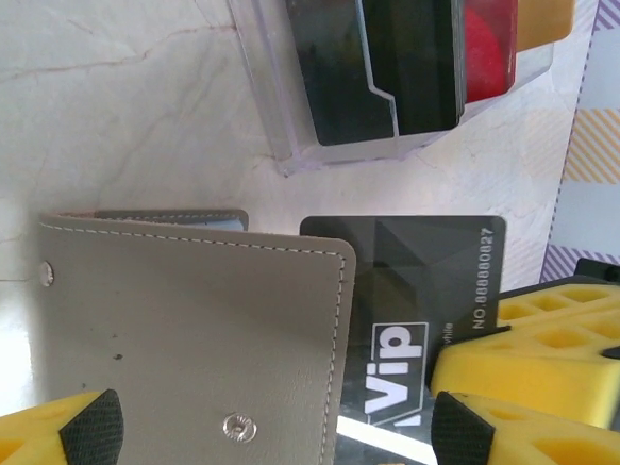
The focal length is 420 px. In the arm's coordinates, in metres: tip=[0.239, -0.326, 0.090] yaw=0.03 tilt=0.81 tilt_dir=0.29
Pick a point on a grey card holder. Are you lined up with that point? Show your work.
Grey card holder: at (196, 341)
Spot straight below the gripper: (245, 396)
Error right in the image ≈ -0.005 m
Error up in the image ≈ 0.012 m
Image right, in the arm's axes = (cos(yaw), sin(yaw)) = (cos(0.03), sin(0.03)) = (1.000, 0.030)
Image up, in the arm's axes = (-sin(yaw), cos(yaw)) = (-0.030, 1.000)
Move = error right × image right + error up × image up = -0.005 × (1.000, 0.030) + 0.012 × (-0.030, 1.000) = (-0.005, 0.012) m
Target = tip + move = (0.239, -0.326) + (-0.005, 0.012) = (0.234, -0.314) m
Length of the move = √((-0.005)² + 0.012²) = 0.013 m
Lined up (within 0.02 m)? 0.013 < 0.02, so yes
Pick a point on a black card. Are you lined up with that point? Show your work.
Black card: at (407, 288)
Spot straight below the gripper: (245, 396)
Error right in the image ≈ 0.039 m
Error up in the image ≈ 0.022 m
Image right, in the arm's axes = (cos(yaw), sin(yaw)) = (cos(0.03), sin(0.03)) = (1.000, 0.030)
Image up, in the arm's axes = (-sin(yaw), cos(yaw)) = (-0.030, 1.000)
Move = error right × image right + error up × image up = 0.039 × (1.000, 0.030) + 0.022 × (-0.030, 1.000) = (0.038, 0.023) m
Target = tip + move = (0.239, -0.326) + (0.038, 0.023) = (0.277, -0.303) m
Length of the move = √(0.038² + 0.023²) = 0.044 m
Lined up (within 0.02 m)? 0.044 ≥ 0.02, so no
